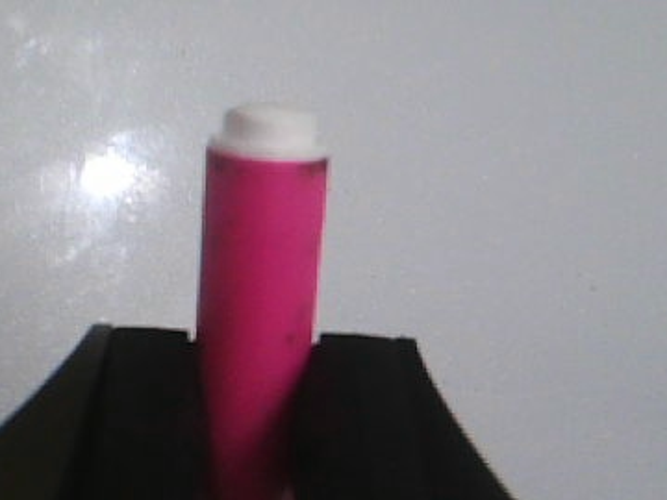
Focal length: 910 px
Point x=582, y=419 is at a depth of 292 millimeters.
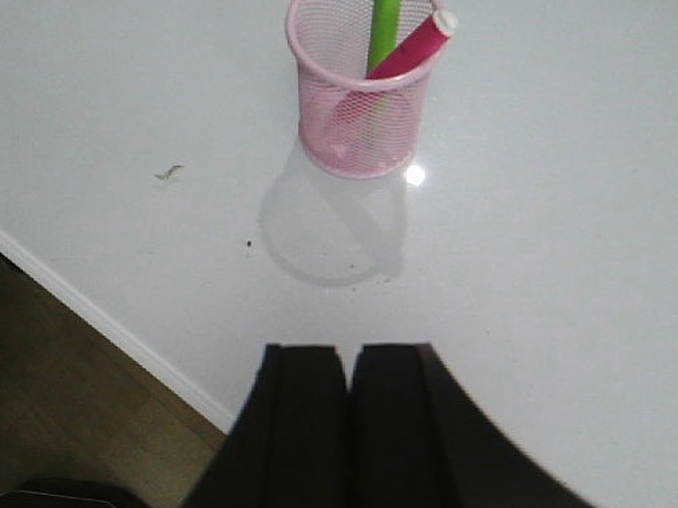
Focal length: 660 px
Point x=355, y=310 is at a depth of 388 millimeters.
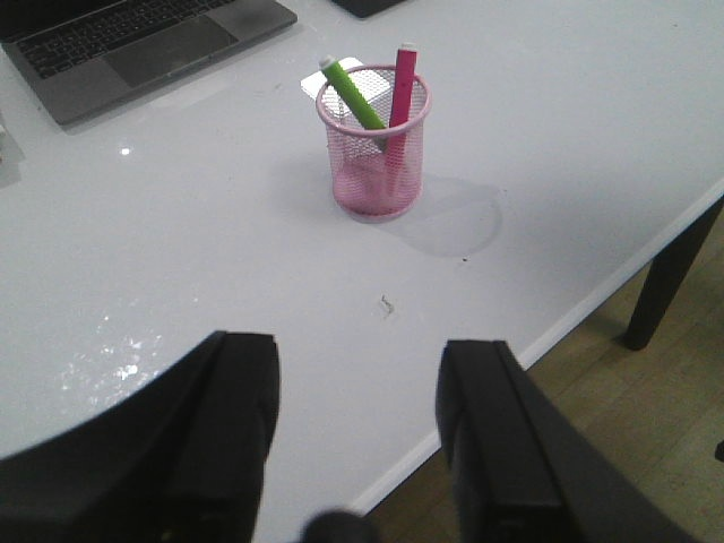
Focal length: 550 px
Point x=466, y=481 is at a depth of 88 millimeters.
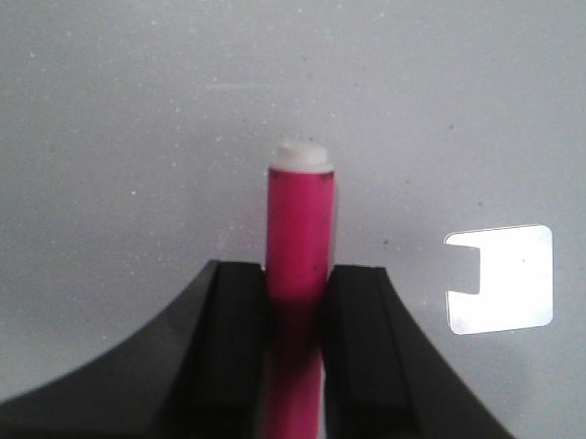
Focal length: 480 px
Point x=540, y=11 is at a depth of 117 millimeters.
